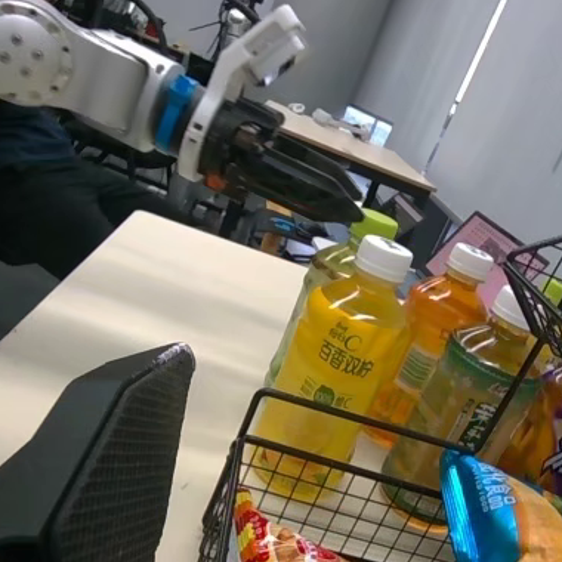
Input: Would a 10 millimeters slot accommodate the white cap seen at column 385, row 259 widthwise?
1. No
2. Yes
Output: 1.
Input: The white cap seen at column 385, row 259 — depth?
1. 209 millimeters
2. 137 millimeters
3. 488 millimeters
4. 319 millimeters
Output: 4.
